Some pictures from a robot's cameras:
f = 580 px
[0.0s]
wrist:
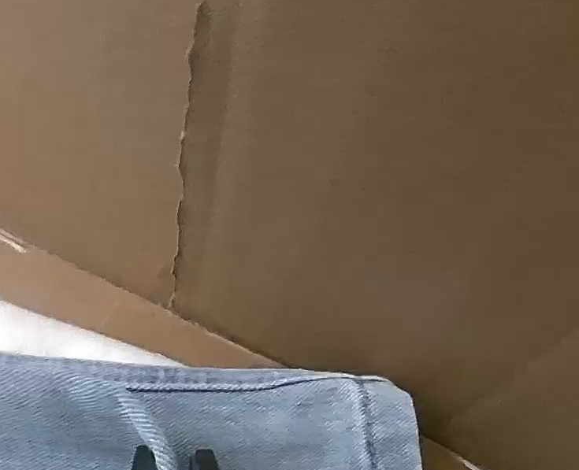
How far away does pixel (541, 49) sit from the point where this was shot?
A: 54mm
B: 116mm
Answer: B
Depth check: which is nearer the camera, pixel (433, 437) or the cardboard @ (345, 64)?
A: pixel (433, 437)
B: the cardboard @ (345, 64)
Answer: B
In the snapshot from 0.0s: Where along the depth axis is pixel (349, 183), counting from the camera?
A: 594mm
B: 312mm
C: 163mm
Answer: C
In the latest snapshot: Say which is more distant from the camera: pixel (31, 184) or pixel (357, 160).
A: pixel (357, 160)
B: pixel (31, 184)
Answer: B
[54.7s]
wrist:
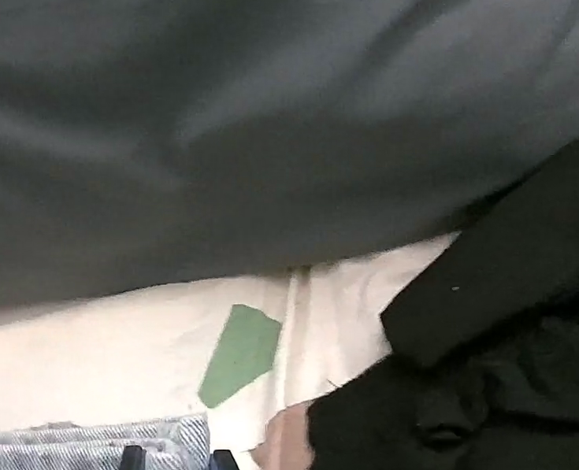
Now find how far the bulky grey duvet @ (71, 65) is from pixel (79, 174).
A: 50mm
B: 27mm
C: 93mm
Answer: A
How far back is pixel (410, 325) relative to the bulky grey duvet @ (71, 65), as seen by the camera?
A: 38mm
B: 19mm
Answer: A
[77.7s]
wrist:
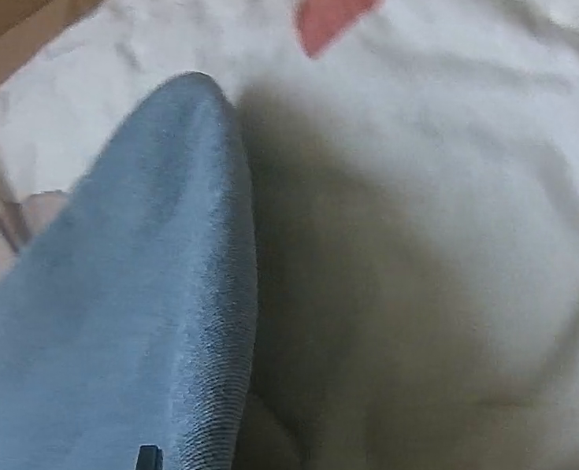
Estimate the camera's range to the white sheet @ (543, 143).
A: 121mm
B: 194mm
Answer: B
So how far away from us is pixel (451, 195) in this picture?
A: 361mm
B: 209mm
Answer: B
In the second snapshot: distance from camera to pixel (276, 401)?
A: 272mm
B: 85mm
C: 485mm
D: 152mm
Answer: A
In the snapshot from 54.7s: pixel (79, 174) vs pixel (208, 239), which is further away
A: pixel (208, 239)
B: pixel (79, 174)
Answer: A
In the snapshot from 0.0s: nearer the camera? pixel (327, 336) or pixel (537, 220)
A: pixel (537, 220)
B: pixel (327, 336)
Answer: A
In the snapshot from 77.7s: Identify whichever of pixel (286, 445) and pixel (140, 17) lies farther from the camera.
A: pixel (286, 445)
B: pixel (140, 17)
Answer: B
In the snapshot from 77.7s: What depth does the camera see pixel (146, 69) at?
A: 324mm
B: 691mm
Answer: A
